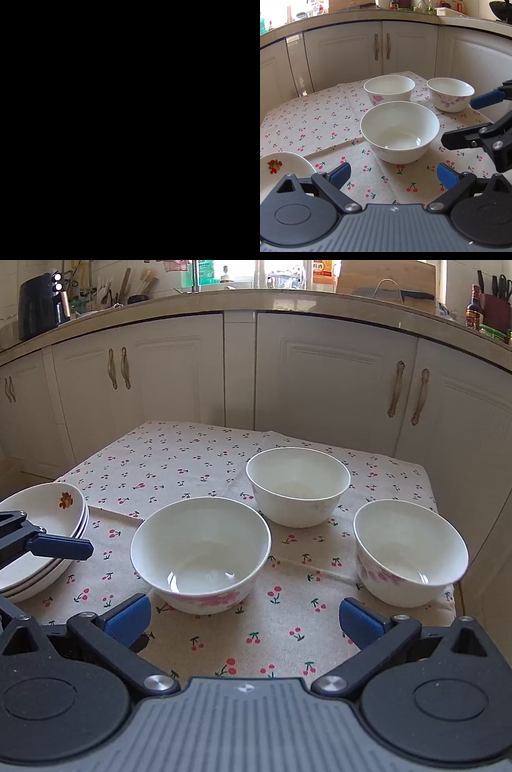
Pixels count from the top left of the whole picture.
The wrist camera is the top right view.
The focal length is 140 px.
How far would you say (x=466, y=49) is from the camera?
609 mm

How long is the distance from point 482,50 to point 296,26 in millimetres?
857

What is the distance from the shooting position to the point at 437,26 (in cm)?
70.4

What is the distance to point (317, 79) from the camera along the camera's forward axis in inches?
24.84

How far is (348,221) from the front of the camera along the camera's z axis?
0.046 metres

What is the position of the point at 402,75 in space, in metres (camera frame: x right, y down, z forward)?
(0.059, -0.187, 0.505)

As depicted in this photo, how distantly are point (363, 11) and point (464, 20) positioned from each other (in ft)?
1.577

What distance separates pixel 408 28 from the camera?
2.154 ft

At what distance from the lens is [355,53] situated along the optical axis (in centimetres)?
64.5

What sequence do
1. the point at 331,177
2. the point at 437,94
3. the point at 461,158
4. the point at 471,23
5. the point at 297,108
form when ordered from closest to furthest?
the point at 331,177 < the point at 461,158 < the point at 437,94 < the point at 297,108 < the point at 471,23

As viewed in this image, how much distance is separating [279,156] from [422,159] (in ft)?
0.717

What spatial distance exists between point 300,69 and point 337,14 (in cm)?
30.2

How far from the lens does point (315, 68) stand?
1.950ft

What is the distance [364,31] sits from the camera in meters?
0.594

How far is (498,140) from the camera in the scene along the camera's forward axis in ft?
0.221

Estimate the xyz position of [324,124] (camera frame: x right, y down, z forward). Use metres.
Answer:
(-0.136, -0.003, 0.297)

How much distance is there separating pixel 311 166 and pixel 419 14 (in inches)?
32.04

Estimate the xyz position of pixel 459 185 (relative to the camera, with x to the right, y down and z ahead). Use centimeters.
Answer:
(4.6, 3.7, 7.7)

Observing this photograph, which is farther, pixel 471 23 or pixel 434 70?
pixel 434 70

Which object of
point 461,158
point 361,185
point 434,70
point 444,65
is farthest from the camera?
point 434,70

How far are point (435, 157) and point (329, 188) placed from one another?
0.172 metres

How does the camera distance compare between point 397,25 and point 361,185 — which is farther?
point 397,25

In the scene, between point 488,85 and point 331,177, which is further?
point 488,85
